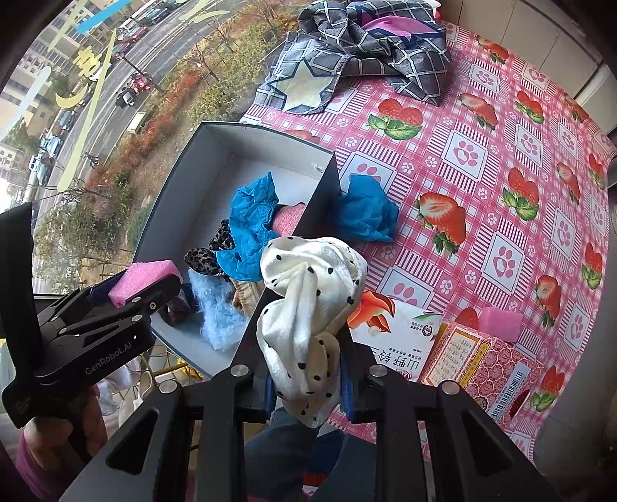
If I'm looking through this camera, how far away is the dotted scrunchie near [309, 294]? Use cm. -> 9
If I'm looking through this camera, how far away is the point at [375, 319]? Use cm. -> 23
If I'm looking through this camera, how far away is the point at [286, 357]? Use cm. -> 8
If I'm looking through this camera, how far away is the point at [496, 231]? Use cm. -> 27
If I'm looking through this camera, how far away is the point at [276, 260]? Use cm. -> 10
